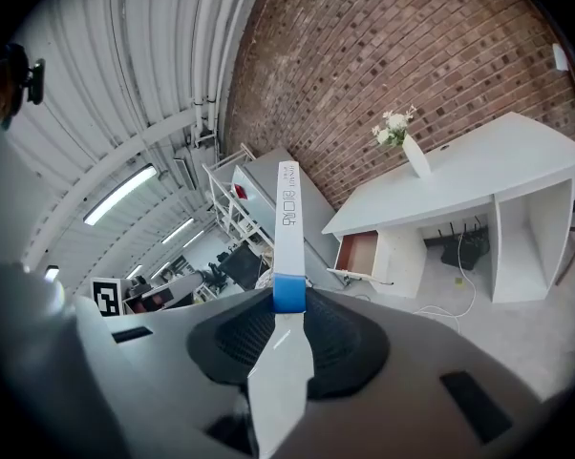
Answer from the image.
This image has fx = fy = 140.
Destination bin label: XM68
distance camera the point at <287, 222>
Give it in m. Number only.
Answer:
0.11
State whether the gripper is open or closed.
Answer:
Closed, around an object.
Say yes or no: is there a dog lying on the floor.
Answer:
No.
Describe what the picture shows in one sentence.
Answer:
A wide-angle, tilted view from a gripper shows a long white object with a blue band in front, with a white desk, a vase of white flowers, an open drawer and a brick wall beyond.
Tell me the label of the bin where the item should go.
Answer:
The item should go in the bin labelled XM68.
